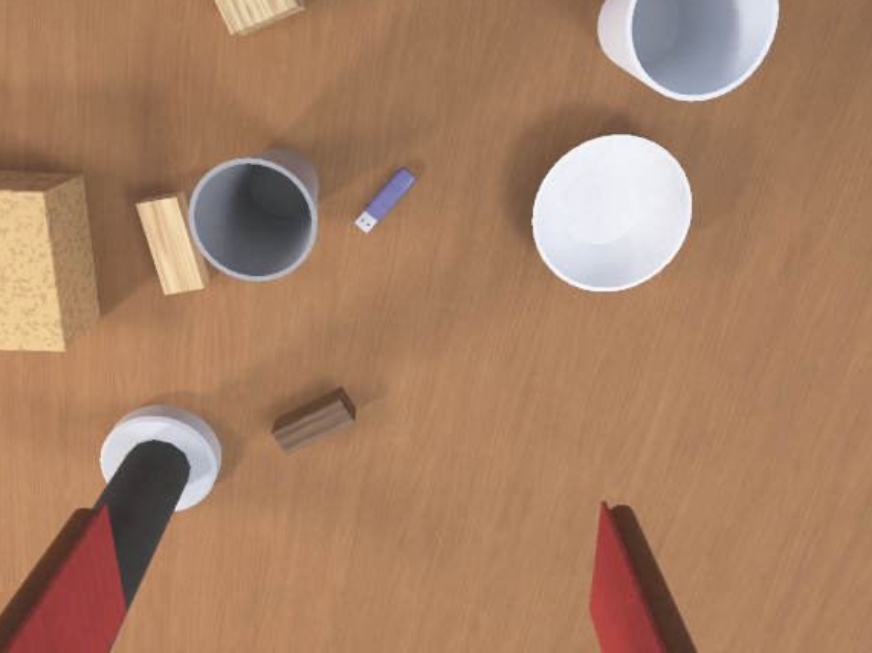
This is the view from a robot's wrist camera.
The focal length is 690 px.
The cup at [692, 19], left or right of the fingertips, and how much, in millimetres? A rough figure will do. About 190 mm to the right, I think.
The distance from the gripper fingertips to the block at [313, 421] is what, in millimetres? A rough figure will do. The gap is 425 mm.
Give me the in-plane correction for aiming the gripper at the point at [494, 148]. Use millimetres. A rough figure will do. Move the gripper 65 mm to the right and 9 mm up.
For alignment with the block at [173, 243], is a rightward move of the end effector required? No
